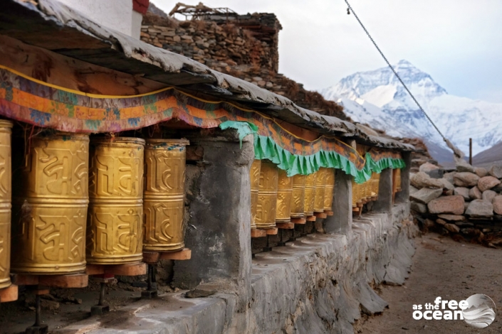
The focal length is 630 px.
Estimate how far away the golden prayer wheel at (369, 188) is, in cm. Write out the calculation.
Edges: (371, 176), (369, 200)
Physical size ≈ 40.9 cm
Apparent size = √((371 − 369)² + (200 − 176)²) = 24 px
Depth = focal length × physical size / apparent size = 630 × 40.9 / 24 = 1073.6 cm
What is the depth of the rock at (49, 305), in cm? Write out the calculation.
Edges: (40, 303), (59, 306)
Physical size ≈ 10.7 cm
Apparent size = √((59 − 40)² + (306 − 303)²) = 19 px
Depth = focal length × physical size / apparent size = 630 × 10.7 / 19 = 354.8 cm
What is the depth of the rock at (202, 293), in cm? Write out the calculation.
Edges: (185, 293), (215, 293)
Physical size ≈ 18.7 cm
Apparent size = 215 − 185 = 30 px
Depth = focal length × physical size / apparent size = 630 × 18.7 / 30 = 392.7 cm
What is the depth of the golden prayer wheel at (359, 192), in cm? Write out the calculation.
Edges: (360, 183), (358, 202)
Physical size ≈ 29.2 cm
Apparent size = √((360 − 358)² + (202 − 183)²) = 19 px
Depth = focal length × physical size / apparent size = 630 × 29.2 / 19 = 968.2 cm
